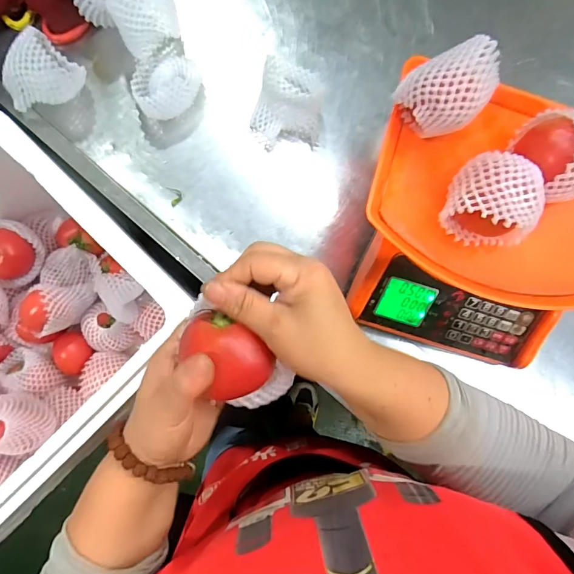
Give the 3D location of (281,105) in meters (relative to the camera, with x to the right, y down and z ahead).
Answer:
(-0.006, -0.226, 0.488)

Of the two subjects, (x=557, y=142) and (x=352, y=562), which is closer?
(x=352, y=562)

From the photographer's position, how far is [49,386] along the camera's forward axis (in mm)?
600

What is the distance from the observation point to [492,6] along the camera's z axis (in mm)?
559

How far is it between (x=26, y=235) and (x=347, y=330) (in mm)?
542

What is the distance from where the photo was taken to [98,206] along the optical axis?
46.3 centimetres

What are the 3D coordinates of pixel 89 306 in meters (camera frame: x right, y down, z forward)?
(-0.305, 0.030, 0.607)

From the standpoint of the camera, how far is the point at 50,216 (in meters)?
0.63

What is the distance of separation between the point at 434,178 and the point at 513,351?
0.24m

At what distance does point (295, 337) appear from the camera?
25.2 centimetres

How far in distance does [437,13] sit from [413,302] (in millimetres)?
413

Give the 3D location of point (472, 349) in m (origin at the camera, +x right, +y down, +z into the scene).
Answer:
(0.228, 0.076, 0.483)

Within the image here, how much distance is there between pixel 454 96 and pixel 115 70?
418mm

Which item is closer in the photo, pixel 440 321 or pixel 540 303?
pixel 540 303

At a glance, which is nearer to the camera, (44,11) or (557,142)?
(557,142)

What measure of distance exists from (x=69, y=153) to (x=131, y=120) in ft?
0.28

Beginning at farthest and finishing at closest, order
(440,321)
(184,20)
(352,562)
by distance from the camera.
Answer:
(184,20) → (440,321) → (352,562)

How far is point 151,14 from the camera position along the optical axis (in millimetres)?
468

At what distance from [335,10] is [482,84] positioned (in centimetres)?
30.4

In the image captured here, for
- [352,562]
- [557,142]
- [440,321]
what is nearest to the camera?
[352,562]

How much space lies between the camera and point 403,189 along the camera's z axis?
40.4 cm

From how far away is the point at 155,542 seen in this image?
29.8 cm

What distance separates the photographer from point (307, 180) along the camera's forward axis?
51.9 centimetres
